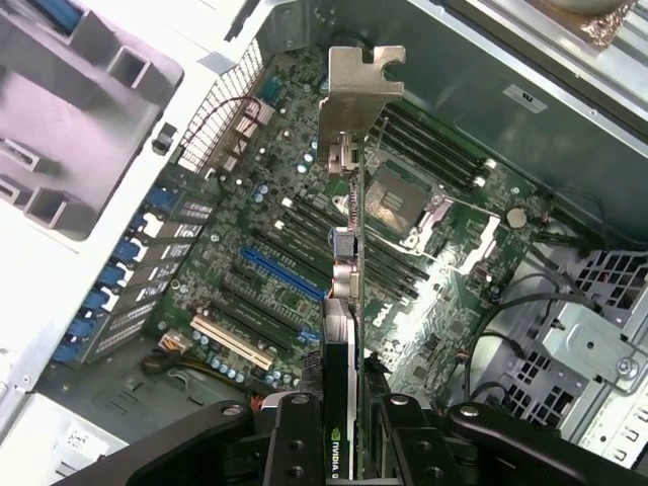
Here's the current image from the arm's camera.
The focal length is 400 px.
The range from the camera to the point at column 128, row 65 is 363 mm.
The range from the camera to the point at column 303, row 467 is 76 mm.
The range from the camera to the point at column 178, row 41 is 402 mm.
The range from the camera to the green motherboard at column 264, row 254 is 389 mm.
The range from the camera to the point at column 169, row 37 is 401 mm.
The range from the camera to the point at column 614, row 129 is 248 mm.
